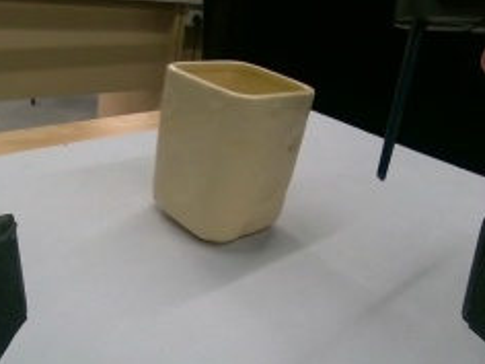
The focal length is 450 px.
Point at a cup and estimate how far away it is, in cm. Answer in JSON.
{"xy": [235, 107], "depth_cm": 26.7}
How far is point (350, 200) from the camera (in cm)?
42.4
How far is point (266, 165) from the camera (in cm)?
30.0
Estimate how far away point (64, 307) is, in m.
0.252
